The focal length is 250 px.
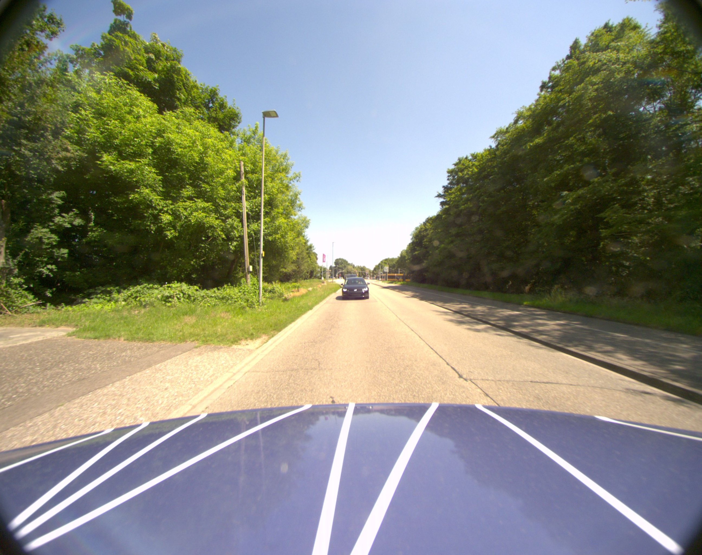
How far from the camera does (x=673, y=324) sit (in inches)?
299

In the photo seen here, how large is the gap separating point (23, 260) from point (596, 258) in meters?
28.9

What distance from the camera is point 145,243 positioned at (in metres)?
10.3

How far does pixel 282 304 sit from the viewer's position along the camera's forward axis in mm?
12204

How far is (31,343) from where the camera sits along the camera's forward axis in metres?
5.21

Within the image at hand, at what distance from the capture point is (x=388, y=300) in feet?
55.2

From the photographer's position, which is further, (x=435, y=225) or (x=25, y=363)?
(x=435, y=225)

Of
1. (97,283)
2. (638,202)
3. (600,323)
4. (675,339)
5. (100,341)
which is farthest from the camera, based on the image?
(638,202)

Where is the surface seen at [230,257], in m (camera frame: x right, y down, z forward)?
(-6.21, -1.17, 12.51)

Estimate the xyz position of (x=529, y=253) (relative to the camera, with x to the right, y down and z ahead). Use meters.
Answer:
(12.21, -1.81, 16.98)

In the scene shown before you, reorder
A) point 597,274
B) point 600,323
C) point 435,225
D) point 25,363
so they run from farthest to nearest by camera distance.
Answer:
point 435,225 > point 597,274 > point 600,323 > point 25,363

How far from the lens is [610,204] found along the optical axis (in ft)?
42.6

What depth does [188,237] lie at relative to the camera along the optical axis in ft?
32.9

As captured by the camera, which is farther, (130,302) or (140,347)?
(130,302)

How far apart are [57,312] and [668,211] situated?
80.1ft

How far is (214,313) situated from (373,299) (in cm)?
1144

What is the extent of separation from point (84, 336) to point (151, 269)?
7436 mm

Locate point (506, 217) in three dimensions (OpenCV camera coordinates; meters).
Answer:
(12.57, -5.08, 20.09)

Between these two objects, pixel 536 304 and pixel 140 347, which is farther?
pixel 536 304

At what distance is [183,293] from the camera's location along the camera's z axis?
29.2 feet

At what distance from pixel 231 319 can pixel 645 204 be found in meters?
18.7

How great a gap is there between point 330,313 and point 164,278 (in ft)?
24.2

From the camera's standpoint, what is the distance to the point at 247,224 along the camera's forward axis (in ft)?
45.4
